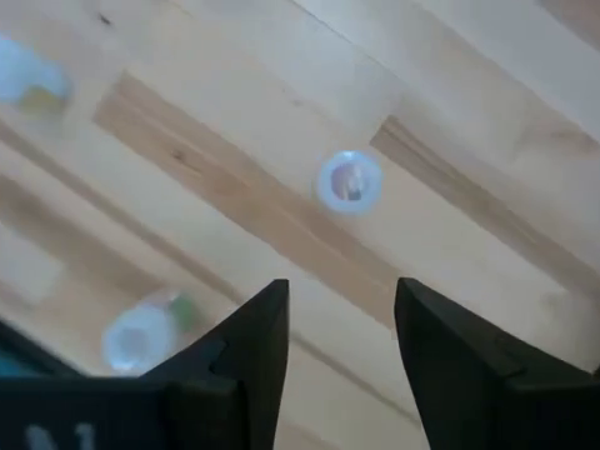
Input: distance from camera to the small translucent bluish-white medicine bottle at (348, 181)? Roughly is fine. Don't use digits.
Output: Two hundred sixty-four millimetres
Input: I'd like the distance from the camera to the surface at (526, 268). Roughly is fine. Don't use digits.
Output: Two hundred seventy-one millimetres
Input: Is the surface at (281, 26) nearer than 100 millimetres to the camera or not? Yes or no?
Output: No
Input: Straight-line distance, the surface at (526, 268) to the small translucent bluish-white medicine bottle at (348, 181)? Roughly is fine. Don't use digits.
Output: One hundred thirty-five millimetres
Input: What's the depth of the surface at (161, 261) in this frame? Roughly is fine. Don't use digits.
Output: Two hundred sixty-nine millimetres
Input: how far away is the surface at (281, 26) from the surface at (161, 261)
Roughly is fine. Don't use digits.
Output: One hundred sixty-nine millimetres
